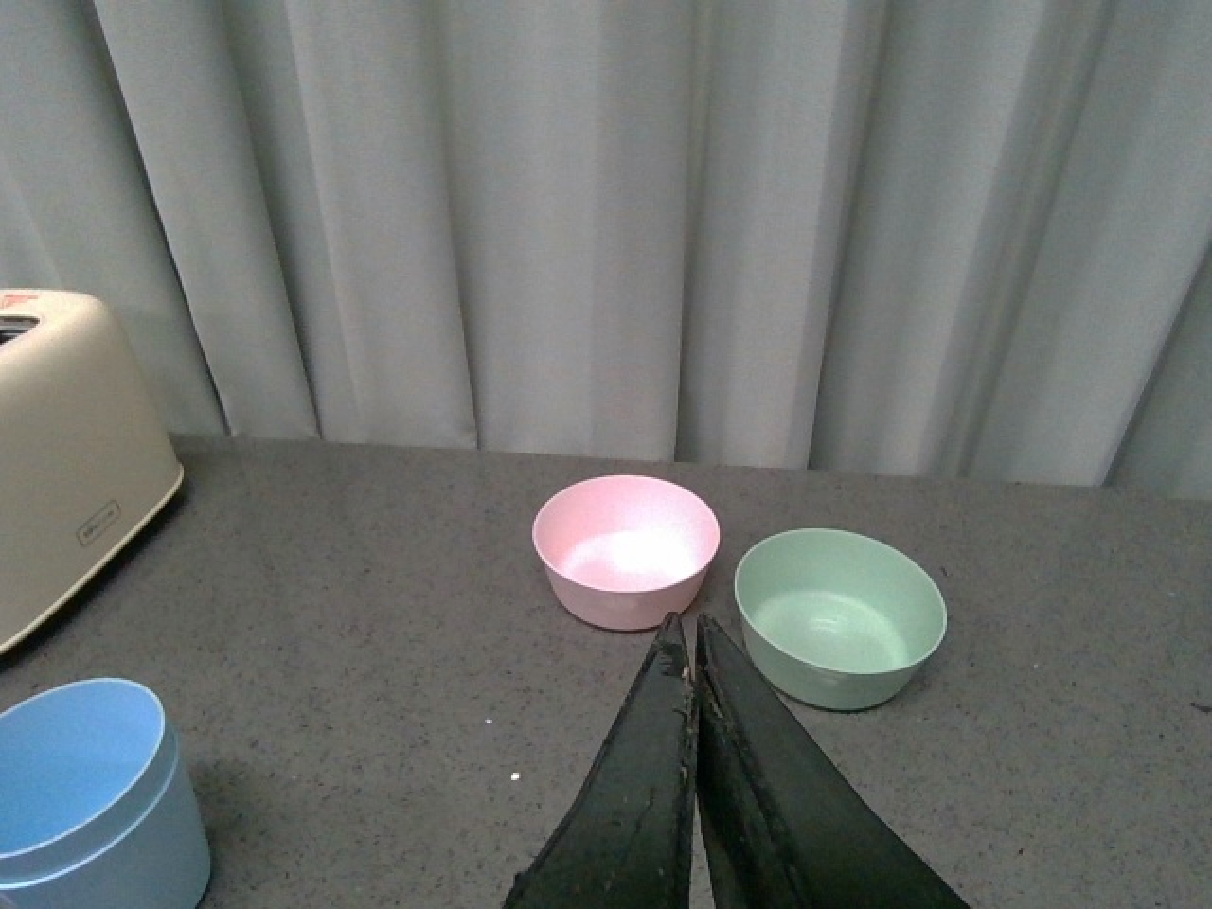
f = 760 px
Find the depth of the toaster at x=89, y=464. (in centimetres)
48.8 centimetres.

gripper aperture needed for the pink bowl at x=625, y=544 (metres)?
Something like 0.114 metres.

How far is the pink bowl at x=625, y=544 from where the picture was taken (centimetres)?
Around 53.9 centimetres.

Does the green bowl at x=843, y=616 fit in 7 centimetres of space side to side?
no

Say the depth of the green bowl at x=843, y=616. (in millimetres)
Approximately 477 millimetres.

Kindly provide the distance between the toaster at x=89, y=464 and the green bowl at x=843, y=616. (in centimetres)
The distance is about 49.7 centimetres.

